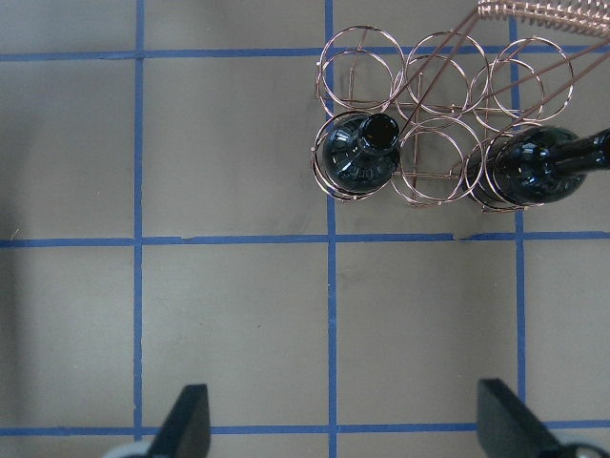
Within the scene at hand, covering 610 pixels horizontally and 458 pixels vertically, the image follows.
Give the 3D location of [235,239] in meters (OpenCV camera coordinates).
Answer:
(-0.095, 0.016, 0.558)

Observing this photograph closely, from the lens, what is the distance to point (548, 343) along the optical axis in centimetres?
55.5

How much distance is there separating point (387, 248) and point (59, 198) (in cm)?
42.1

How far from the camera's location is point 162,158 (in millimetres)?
560

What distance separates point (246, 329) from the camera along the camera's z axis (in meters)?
0.556

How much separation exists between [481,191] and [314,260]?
214mm

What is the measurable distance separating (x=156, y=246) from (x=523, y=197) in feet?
1.388

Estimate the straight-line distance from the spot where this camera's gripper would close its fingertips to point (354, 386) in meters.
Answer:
0.421

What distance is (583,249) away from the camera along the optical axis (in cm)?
55.8

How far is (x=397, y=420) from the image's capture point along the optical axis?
553mm

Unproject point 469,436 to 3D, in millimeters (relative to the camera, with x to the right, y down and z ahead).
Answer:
(199, 264, 552)

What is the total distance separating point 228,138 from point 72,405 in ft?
1.277

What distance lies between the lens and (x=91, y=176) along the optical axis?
0.559 meters

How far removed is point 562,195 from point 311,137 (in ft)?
0.963

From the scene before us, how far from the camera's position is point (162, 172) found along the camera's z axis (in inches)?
22.02

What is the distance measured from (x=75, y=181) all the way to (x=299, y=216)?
0.945ft

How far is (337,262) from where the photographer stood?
0.557 metres

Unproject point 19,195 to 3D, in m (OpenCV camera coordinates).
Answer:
(-0.371, -0.040, 0.559)

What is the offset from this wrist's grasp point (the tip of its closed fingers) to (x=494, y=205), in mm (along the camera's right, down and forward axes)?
(197, -83, 339)

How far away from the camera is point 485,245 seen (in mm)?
558

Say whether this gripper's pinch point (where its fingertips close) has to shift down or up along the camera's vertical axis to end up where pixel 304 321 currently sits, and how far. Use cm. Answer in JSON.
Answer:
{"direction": "down", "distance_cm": 6.0}

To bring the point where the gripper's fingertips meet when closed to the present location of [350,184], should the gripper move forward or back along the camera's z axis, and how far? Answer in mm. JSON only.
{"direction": "forward", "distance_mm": 237}
